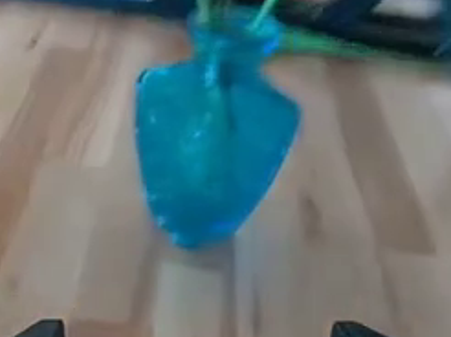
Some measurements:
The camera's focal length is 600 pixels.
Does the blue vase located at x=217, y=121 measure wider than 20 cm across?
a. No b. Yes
a
